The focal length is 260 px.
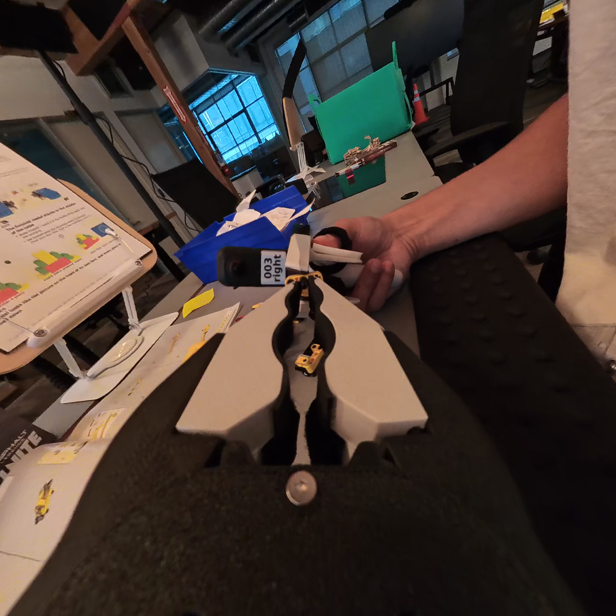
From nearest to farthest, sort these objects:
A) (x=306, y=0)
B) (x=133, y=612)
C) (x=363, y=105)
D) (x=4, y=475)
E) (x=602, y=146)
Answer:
(x=133, y=612) < (x=602, y=146) < (x=4, y=475) < (x=363, y=105) < (x=306, y=0)

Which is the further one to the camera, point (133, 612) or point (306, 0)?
point (306, 0)

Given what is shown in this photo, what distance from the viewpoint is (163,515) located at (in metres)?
0.046

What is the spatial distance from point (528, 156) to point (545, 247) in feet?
3.275

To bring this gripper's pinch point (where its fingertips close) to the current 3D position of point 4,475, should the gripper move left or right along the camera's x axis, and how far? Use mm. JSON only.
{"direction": "left", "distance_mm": 385}

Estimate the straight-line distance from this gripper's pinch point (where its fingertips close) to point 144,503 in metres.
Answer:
0.120

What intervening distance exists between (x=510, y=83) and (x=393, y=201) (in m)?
0.688

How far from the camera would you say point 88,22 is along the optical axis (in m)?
0.624

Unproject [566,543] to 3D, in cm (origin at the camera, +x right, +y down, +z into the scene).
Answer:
(10.6, 9.7, 10.6)

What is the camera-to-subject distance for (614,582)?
0.312ft

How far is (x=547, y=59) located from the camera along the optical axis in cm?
350.4

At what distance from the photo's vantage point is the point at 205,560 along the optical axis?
4.1 cm

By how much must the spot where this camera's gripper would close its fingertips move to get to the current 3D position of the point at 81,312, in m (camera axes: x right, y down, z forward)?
(-0.355, 0.021, 0.253)

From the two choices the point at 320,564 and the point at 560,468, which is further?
the point at 560,468

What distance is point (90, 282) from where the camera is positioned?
44.1cm

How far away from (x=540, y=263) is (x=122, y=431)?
1290 millimetres

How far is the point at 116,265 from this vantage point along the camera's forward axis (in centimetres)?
48.2

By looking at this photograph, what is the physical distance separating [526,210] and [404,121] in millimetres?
1156

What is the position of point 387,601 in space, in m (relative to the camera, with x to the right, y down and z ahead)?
(0.012, 0.043, 0.038)

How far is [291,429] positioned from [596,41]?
0.351 m

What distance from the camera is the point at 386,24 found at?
4.516m

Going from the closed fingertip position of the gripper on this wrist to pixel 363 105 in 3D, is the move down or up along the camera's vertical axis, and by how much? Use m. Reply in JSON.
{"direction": "up", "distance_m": 0.880}

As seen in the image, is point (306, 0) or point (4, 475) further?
point (306, 0)

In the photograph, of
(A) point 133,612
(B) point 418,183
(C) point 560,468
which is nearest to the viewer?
(A) point 133,612

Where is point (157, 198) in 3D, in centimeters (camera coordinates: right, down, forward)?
(-270.1, -196.5, 463.5)

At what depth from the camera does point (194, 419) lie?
0.066m

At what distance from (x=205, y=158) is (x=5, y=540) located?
15.775 feet
